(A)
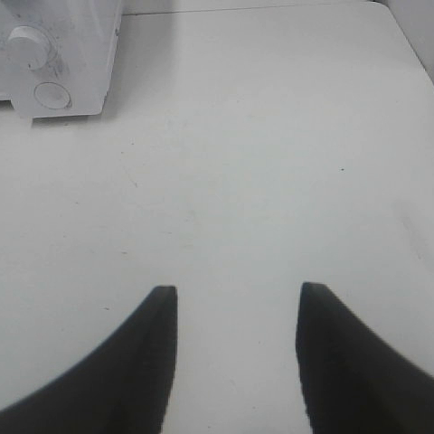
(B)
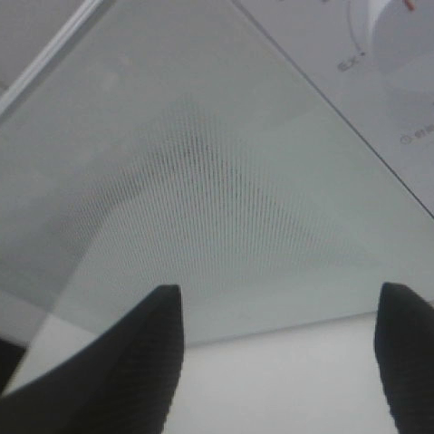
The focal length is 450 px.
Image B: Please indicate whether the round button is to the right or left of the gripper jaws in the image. right
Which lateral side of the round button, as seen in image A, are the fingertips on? right
